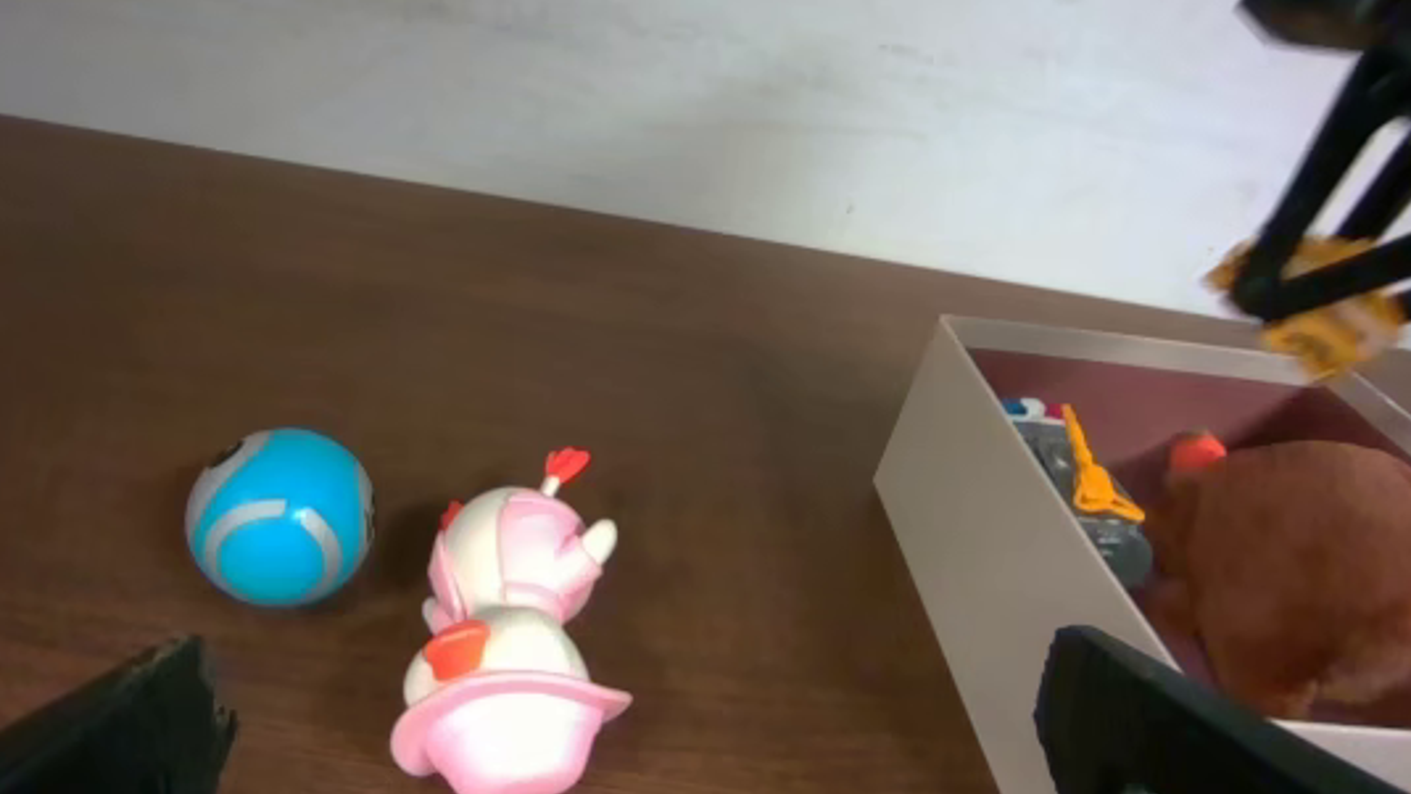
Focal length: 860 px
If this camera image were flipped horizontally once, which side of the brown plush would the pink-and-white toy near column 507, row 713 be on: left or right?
right
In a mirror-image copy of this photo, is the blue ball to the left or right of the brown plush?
right
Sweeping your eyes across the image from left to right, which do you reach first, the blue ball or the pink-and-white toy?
the blue ball
